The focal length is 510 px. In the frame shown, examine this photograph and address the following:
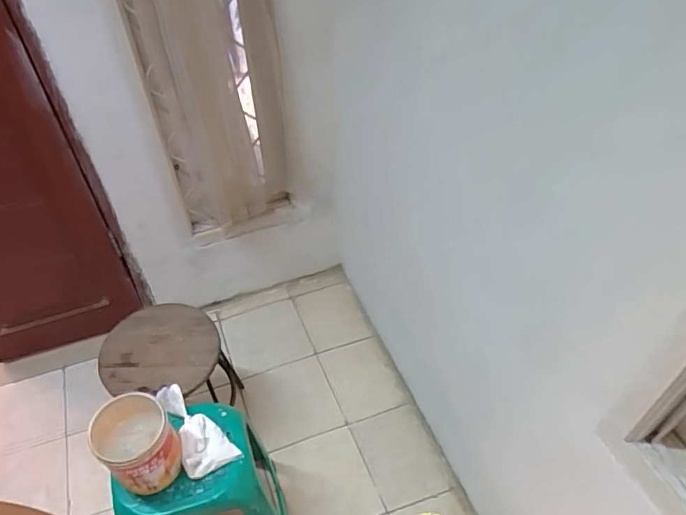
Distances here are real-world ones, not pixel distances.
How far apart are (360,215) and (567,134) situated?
690mm

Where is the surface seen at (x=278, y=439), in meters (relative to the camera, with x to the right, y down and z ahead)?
(-0.209, 0.585, 1.598)

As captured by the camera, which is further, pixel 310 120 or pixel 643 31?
pixel 310 120

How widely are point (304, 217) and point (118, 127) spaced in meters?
0.670

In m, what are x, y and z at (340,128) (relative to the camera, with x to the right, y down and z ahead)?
(-0.017, -0.412, 1.705)

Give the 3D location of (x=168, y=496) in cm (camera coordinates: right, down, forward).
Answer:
(-37.2, 50.8, 102.7)

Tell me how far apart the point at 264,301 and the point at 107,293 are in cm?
58.1

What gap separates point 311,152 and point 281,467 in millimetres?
1018

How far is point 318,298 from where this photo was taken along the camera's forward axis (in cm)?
201.3

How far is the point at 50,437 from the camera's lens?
1678mm

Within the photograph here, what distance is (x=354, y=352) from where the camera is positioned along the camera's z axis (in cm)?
184.8

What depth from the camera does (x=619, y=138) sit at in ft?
4.794

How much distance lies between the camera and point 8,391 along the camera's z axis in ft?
5.758

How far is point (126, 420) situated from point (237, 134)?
3.056ft

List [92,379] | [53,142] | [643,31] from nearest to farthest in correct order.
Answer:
[643,31] → [53,142] → [92,379]

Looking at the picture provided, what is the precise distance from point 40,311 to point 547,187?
1.736 metres

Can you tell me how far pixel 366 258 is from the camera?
1.968 m

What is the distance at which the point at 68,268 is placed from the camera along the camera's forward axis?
169.8 centimetres

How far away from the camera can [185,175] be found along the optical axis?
1623 mm

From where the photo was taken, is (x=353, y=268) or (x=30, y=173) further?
(x=353, y=268)

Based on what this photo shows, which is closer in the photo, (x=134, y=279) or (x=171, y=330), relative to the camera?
(x=171, y=330)

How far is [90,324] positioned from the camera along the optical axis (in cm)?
185.4

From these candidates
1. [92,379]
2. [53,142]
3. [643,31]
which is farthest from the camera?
[92,379]
